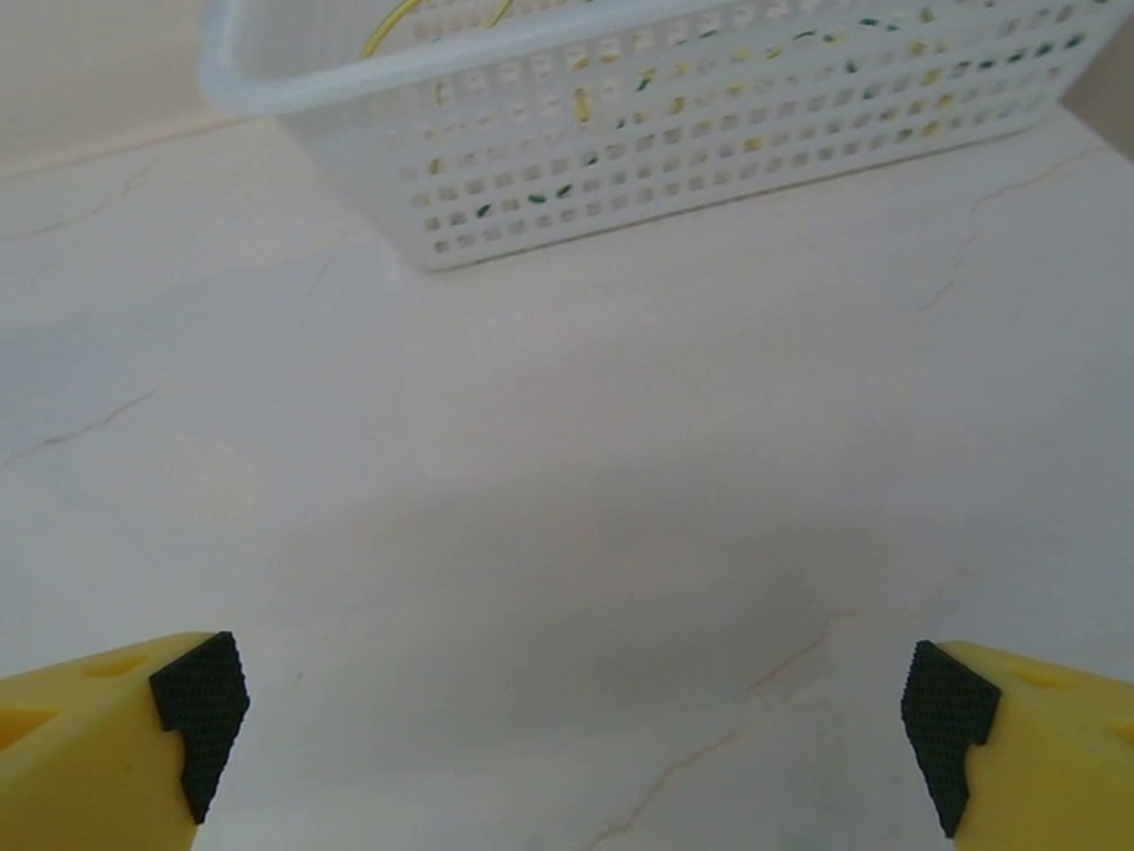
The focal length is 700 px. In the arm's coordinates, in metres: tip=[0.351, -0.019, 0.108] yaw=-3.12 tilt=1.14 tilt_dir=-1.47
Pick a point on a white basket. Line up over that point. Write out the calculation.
White basket: pixel (576, 119)
Where the gripper would land: (630, 803)
Error right in the image ≈ -0.003 m
Error up in the image ≈ 0.188 m
Image right, in the arm's axes = (cos(yaw), sin(yaw)) = (cos(-3.12), sin(-3.12)) = (-1.000, -0.022)
Image up, in the arm's axes = (-sin(yaw), cos(yaw)) = (0.022, -1.000)
Move = error right × image right + error up × image up = -0.003 × (-1.000, -0.022) + 0.188 × (0.022, -1.000) = (0.007, -0.188) m
New position = tip + move = (0.351, -0.019) + (0.007, -0.188) = (0.358, -0.207) m
Distance to move = √(0.007² + (-0.188)²) = 0.188 m
Already lined up (within 0.02 m)? 0.188 ≥ 0.02, so no
